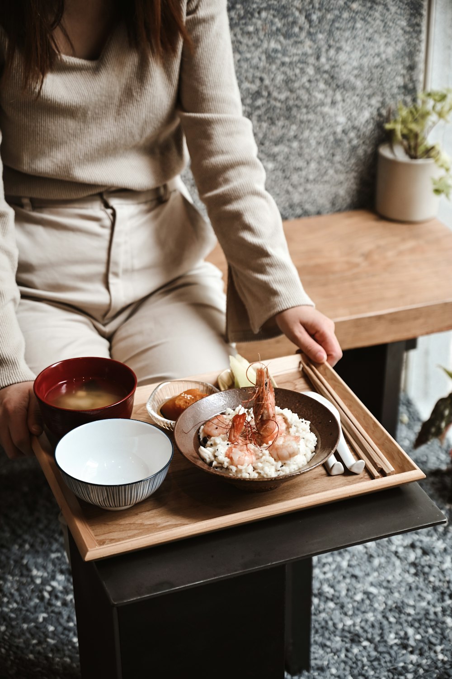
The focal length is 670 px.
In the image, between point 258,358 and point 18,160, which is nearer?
point 18,160

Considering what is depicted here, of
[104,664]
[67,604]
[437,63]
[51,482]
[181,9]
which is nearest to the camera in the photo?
[51,482]

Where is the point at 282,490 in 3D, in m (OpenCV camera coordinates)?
(0.07, 0.19, 0.85)

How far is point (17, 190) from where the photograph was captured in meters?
1.32

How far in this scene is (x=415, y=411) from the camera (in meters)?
2.21

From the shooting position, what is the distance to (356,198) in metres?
2.13

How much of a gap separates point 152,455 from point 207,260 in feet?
3.46

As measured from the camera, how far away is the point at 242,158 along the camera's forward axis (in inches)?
52.2

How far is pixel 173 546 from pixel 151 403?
0.89 ft

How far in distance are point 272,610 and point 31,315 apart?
71cm

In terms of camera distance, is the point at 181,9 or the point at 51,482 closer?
the point at 51,482

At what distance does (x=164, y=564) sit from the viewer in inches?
30.4

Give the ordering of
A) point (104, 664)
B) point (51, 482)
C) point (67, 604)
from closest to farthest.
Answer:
point (51, 482) → point (104, 664) → point (67, 604)

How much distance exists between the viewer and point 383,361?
5.76 ft

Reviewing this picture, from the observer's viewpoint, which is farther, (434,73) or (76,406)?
(434,73)

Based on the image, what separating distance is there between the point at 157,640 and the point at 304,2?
5.21 ft

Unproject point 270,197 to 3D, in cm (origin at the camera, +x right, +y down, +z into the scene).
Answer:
(9, -28, 133)

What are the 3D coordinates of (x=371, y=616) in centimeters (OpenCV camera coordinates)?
(32, 62, 149)

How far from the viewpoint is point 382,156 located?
6.48 ft

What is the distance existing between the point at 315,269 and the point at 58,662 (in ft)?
3.66

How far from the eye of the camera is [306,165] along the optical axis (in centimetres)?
201

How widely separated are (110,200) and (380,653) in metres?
1.09

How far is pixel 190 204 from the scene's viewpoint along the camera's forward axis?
1.45 meters
